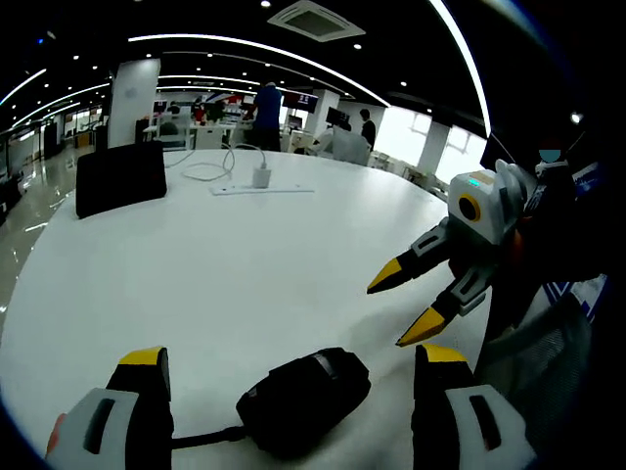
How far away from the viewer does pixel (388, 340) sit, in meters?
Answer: 0.221 m
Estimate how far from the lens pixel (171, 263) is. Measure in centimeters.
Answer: 23.8 cm
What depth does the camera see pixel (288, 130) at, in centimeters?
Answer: 352.1 cm
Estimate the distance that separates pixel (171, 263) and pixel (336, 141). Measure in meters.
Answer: 1.558 m
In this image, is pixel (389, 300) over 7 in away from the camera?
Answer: yes
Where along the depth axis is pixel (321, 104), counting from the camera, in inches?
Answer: 205.5 in
